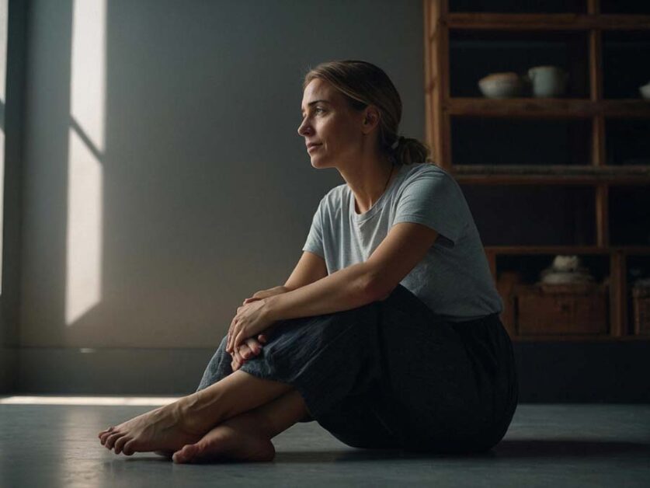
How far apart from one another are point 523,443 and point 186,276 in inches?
94.2

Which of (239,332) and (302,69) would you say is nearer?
(239,332)

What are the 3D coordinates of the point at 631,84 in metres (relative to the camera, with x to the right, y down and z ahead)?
(1.48, -0.77, 4.14)

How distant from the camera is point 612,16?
3.81 meters

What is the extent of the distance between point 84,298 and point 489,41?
2319 mm

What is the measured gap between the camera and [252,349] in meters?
1.69

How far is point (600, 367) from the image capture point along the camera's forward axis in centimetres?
371

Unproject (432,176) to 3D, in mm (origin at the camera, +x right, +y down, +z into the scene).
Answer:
(231, -144, 1835)

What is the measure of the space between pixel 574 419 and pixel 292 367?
1560 millimetres

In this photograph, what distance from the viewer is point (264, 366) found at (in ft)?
5.46

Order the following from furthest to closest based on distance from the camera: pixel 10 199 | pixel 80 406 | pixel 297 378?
pixel 10 199, pixel 80 406, pixel 297 378

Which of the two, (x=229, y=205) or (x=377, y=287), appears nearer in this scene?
(x=377, y=287)

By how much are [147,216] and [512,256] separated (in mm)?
1767

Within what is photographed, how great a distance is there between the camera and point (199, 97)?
4.26 m

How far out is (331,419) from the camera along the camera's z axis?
186cm

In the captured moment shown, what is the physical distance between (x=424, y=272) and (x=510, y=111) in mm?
2127

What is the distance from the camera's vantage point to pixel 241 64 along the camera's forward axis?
4.27 meters

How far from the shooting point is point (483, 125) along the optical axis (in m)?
4.15

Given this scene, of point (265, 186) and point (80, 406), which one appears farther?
point (265, 186)

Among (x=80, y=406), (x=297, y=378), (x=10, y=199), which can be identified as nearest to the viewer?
(x=297, y=378)

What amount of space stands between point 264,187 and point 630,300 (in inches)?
70.0

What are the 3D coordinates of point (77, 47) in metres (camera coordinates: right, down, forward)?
(-1.24, -0.98, 4.29)

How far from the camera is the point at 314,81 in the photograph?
2006 mm
